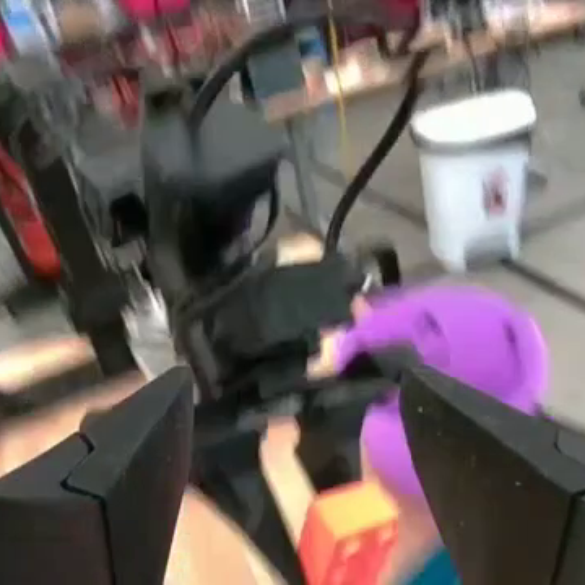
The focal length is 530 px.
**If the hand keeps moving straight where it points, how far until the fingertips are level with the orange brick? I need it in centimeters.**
Measured along the approach axis, the fingertips are short of the orange brick by 6.1 cm.

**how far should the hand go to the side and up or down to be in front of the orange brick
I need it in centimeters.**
The end effector points straight at the orange brick after shifting 2.9 cm to the right and 10.2 cm down.

